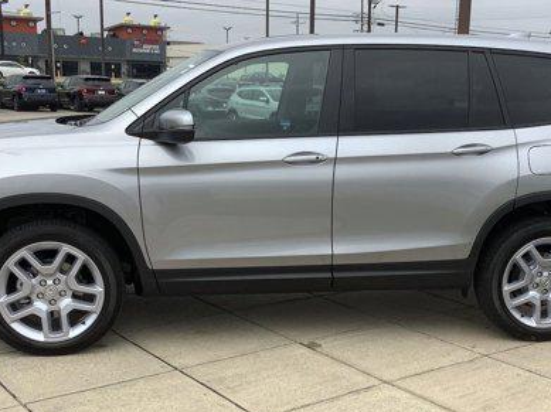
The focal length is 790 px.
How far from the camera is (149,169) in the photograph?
14.6ft

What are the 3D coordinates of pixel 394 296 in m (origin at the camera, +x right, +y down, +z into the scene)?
(0.89, 0.68, 5.89)

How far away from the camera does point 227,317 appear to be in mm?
5362

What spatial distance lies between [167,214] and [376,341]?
1.53m

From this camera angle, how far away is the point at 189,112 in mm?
4338

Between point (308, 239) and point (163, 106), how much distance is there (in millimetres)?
1117

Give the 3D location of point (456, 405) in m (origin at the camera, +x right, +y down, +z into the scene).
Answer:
(0.92, 1.01, 3.94)

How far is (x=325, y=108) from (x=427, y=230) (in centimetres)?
94

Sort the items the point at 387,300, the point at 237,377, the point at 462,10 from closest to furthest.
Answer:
the point at 237,377 < the point at 387,300 < the point at 462,10

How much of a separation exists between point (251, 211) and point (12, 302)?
144 centimetres

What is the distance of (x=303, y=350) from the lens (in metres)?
4.74

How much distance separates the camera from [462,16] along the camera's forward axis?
4342 cm

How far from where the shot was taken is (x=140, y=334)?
197 inches

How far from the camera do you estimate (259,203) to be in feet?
14.8

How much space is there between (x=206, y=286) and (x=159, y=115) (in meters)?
1.01

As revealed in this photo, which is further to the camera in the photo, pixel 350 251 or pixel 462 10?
pixel 462 10

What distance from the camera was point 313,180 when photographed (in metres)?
4.52

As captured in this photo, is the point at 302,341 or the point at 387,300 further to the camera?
the point at 387,300

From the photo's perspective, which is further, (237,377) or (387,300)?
(387,300)

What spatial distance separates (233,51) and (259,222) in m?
1.01

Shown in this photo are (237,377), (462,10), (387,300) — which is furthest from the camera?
(462,10)

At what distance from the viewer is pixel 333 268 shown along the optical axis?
4638mm

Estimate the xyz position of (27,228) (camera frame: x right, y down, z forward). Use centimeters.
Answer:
(-138, 13, 445)
